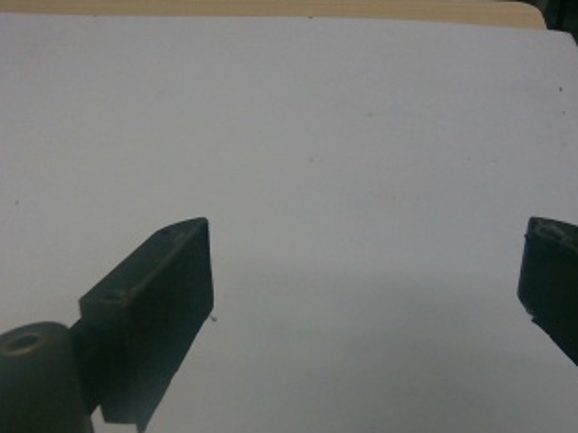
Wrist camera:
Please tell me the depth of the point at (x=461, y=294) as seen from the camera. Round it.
7 inches
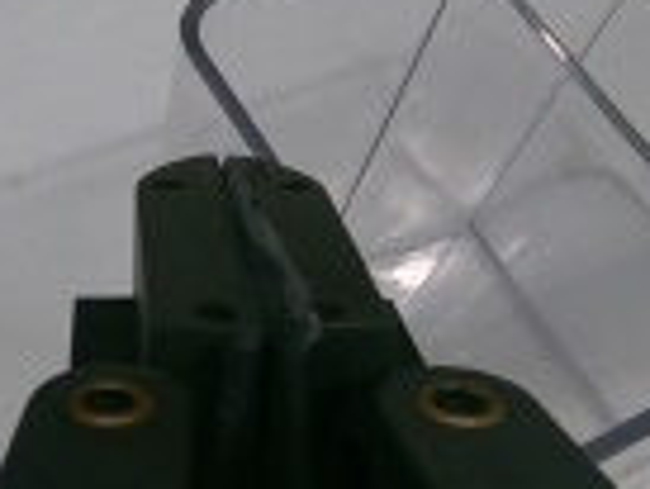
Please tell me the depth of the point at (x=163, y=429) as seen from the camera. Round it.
3 inches
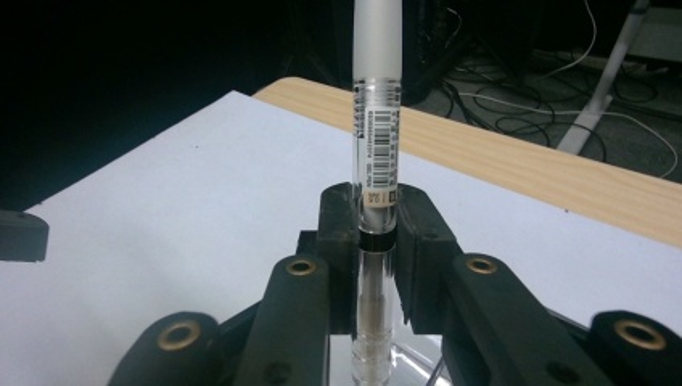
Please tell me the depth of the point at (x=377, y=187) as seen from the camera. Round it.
3 inches
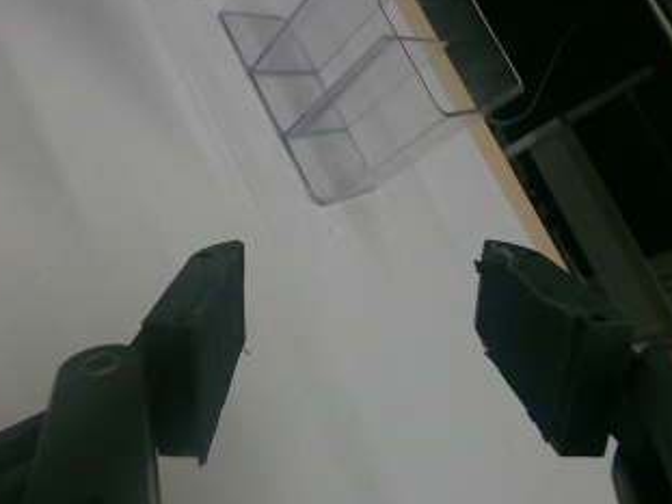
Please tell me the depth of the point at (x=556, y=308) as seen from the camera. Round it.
3 inches
